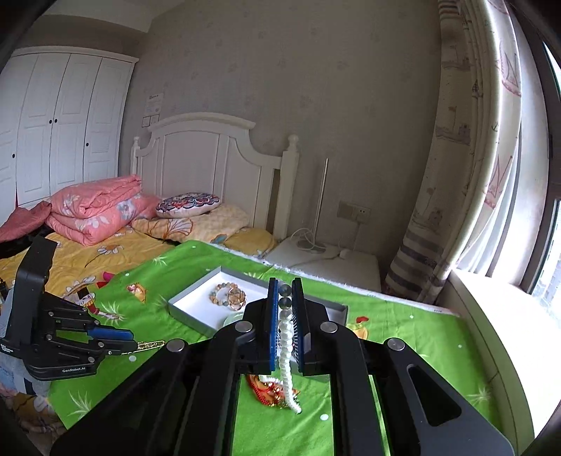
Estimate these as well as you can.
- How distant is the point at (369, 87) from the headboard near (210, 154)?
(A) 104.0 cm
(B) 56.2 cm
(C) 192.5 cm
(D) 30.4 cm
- A
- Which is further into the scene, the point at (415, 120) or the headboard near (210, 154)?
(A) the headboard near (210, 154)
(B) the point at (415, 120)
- A
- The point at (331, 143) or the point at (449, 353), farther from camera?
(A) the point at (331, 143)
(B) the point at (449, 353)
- A
